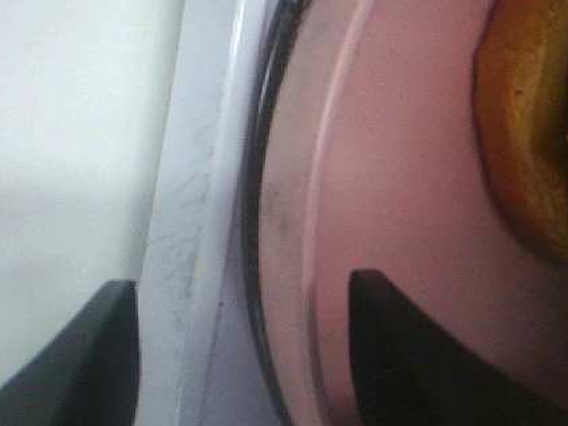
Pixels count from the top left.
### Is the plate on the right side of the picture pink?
Yes, the plate is pink.

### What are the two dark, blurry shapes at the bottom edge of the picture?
The gripper's fingers

### Before approaching the pink plate at pixel x=398, y=117, how far must I move horizontally and vertically to be lined up?
4.6 cm right, 1.4 cm up.

### How far in front of the tool tip does the point at pixel x=539, y=103 sit along the tool axis, ignoring sideways offset?
6.9 cm.

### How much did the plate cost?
I can't tell the plate's price from the photo.

### How far must you still advance to be level with the pink plate at pixel x=398, y=117?
7.4 cm.

### lateral delta fingertips to the point at pixel x=539, y=103
8.1 cm right.

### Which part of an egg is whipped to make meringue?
The egg white

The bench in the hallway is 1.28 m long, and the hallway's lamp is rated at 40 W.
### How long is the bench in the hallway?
The bench in the hallway is 1.28 m long.

